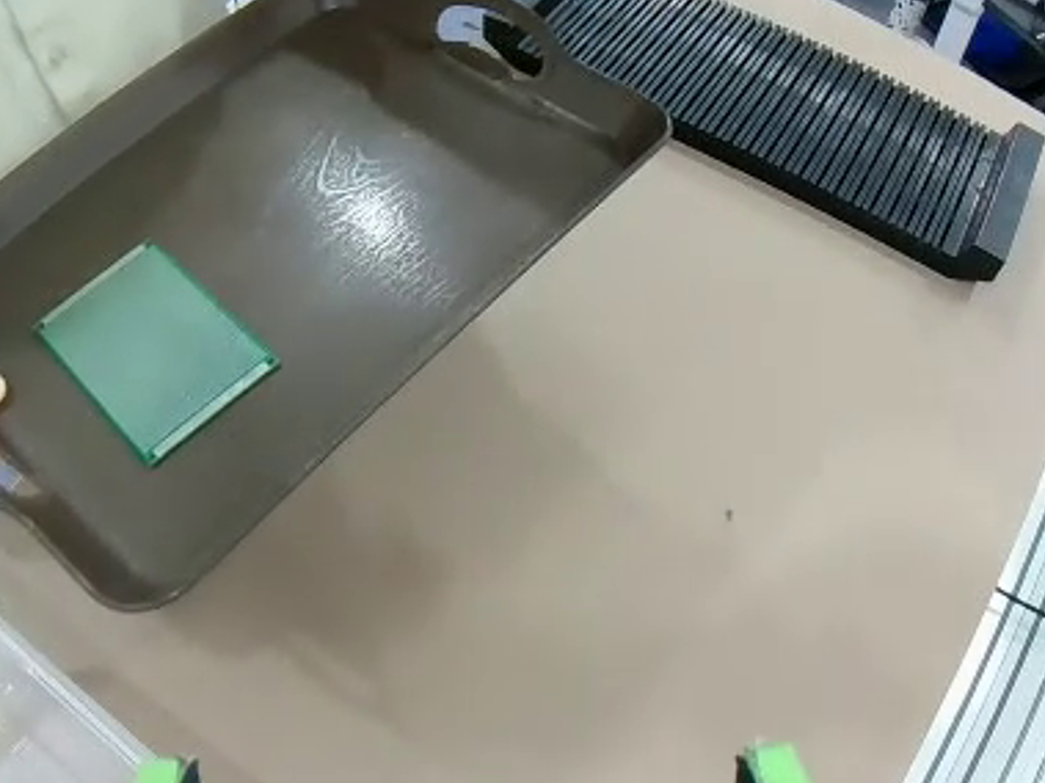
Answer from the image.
For someone standing in front of the camera and facing it, is the dotted green board at (141, 337) to their right or left? Format: JSON
=> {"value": "right"}
Which side edge, right or left, would the dotted green board at (141, 337) leave the frame through if it took the shortest horizontal path out? Format: JSON
=> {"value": "left"}
